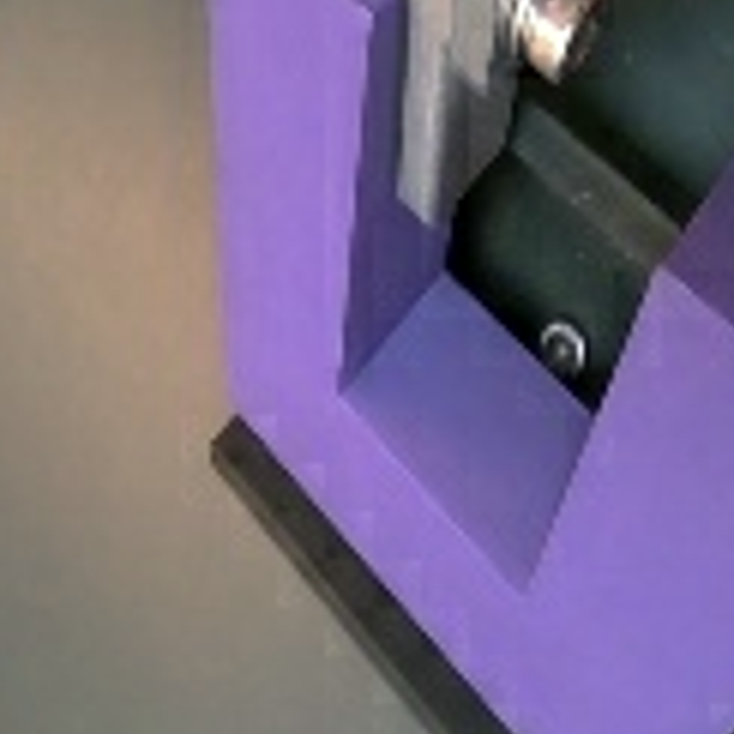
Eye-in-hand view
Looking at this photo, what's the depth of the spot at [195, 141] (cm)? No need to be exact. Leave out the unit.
24
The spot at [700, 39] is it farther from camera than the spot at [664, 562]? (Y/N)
Y
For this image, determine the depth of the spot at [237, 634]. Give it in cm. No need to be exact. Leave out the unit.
25
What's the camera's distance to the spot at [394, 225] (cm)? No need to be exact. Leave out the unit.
15
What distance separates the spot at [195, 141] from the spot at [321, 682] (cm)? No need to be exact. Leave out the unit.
11
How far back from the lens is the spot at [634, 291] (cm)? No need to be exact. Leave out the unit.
19
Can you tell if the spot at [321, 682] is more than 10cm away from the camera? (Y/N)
Y
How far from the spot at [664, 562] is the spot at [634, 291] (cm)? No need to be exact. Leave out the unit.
7
